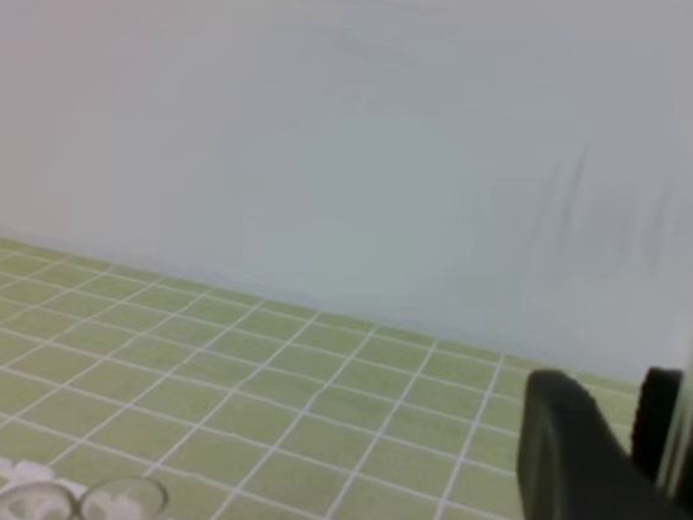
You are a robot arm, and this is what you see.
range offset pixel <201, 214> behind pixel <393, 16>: 110 millimetres
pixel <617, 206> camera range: 483 millimetres
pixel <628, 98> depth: 459 millimetres
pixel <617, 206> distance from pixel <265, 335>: 256 millimetres
